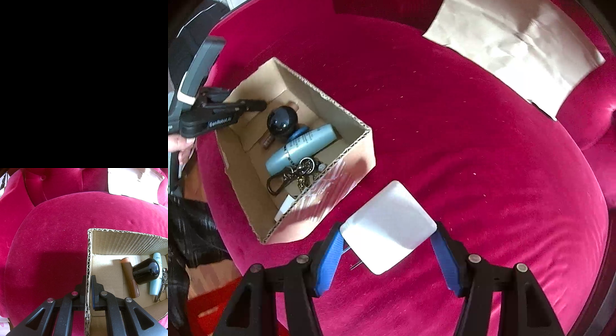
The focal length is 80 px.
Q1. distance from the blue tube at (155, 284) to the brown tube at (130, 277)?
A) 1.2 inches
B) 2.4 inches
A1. B

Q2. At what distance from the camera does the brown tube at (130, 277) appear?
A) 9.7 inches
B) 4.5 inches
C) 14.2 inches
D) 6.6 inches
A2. B

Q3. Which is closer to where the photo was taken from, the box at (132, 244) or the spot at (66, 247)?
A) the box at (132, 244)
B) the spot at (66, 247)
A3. A

